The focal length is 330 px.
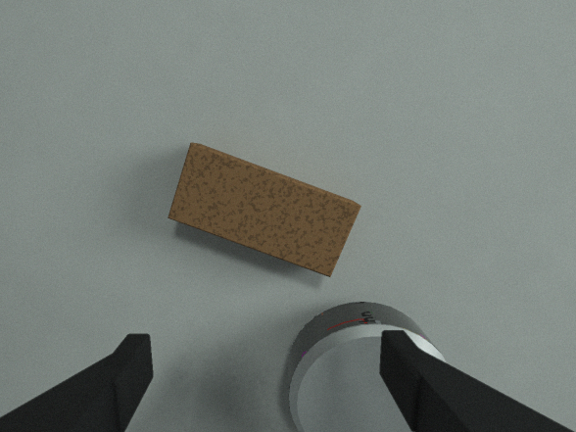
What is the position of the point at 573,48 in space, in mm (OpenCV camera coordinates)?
(137, -81, 175)

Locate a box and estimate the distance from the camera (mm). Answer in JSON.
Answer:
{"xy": [263, 210], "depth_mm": 164}

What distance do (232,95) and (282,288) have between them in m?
0.110

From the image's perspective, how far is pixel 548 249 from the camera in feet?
0.633

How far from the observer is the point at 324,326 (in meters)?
0.176

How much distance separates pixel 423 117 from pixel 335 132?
0.045 m

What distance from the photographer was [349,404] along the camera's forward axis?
16.8cm

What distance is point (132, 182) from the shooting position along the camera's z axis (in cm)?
18.1

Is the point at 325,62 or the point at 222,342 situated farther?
the point at 222,342

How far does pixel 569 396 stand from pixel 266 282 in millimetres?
195

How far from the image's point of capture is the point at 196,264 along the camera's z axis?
0.625 feet

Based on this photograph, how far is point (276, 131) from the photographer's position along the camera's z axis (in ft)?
0.585

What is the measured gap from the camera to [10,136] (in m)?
0.175

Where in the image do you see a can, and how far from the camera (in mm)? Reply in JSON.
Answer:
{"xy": [351, 386], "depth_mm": 167}

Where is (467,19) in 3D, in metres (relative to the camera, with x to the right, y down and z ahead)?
(0.086, -0.095, 0.172)

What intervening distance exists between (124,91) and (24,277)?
0.128 m

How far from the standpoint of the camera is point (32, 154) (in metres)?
0.177

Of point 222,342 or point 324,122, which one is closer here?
point 324,122
